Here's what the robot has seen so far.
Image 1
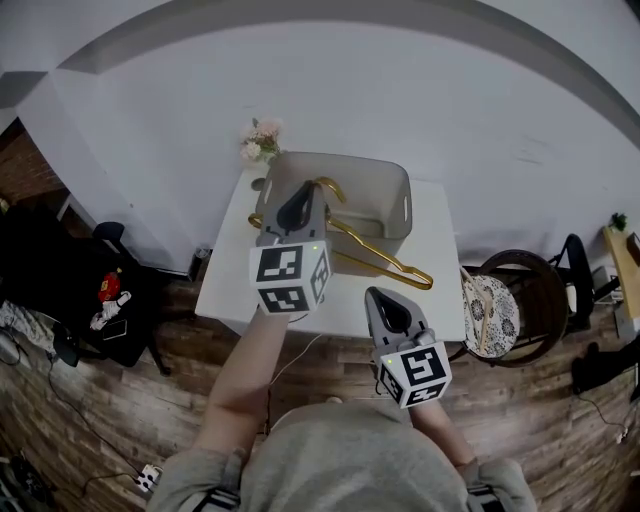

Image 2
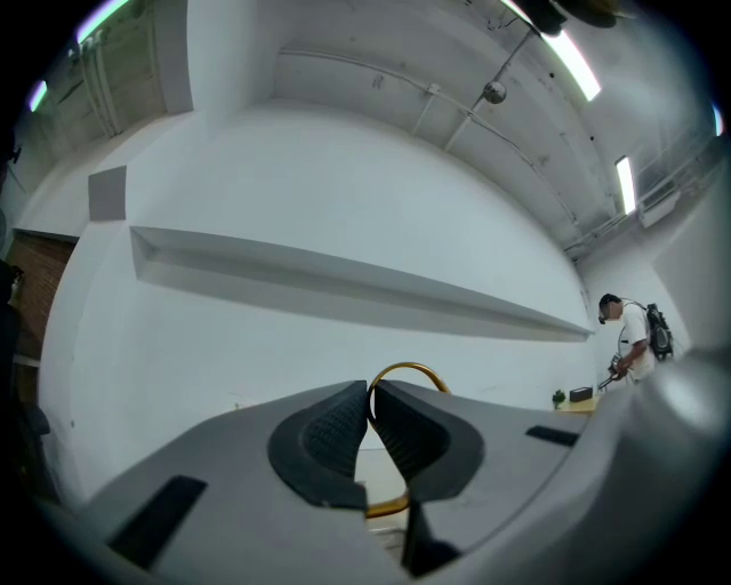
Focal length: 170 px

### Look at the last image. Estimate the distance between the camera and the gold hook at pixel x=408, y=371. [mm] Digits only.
598

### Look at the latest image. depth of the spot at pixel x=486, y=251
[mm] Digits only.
802

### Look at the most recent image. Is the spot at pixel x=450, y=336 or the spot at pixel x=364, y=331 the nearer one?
spot at pixel x=364, y=331

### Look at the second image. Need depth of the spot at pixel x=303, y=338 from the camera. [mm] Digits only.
533

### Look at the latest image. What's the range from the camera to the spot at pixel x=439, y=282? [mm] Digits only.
603

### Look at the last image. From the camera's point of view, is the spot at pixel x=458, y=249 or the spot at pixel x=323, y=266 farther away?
spot at pixel x=458, y=249

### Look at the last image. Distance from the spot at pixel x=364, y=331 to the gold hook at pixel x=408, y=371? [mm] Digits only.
223

